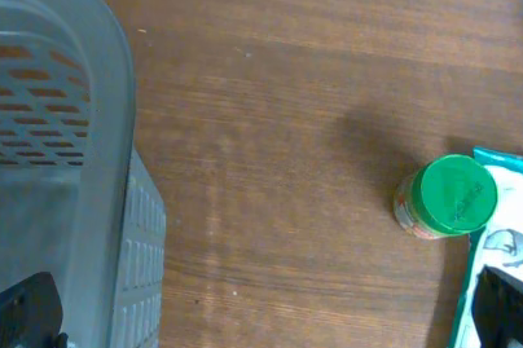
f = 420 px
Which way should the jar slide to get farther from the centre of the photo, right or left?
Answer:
Right
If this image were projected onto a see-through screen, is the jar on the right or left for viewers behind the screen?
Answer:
Left
